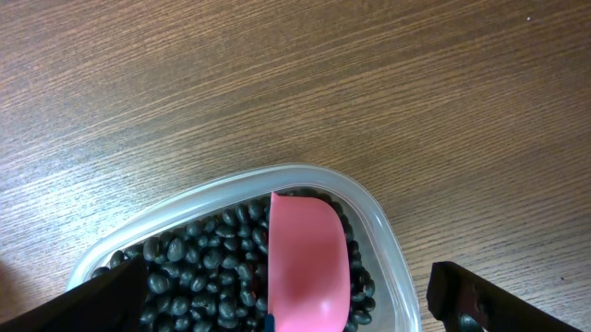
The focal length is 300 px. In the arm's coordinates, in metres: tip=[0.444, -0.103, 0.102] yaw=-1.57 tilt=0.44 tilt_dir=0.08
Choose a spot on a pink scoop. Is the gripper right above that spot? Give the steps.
Pink scoop: pixel (308, 258)
Spot straight below the gripper: (295, 245)
Error right in the image ≈ 0.006 m
Error up in the image ≈ -0.006 m
Image right, in the arm's axes = (cos(yaw), sin(yaw)) = (cos(-1.57), sin(-1.57)) = (0.001, -1.000)
Image up, in the arm's axes = (-sin(yaw), cos(yaw)) = (1.000, 0.001)
Move = error right × image right + error up × image up = 0.006 × (0.001, -1.000) + (-0.006) × (1.000, 0.001) = (-0.006, -0.006) m
Goal = tip + move = (0.444, -0.103) + (-0.006, -0.006) = (0.438, -0.109) m
Length of the move = √((-0.006)² + (-0.006)²) = 0.008 m
Lined up (within 0.02 m)? 0.008 < 0.02, so yes
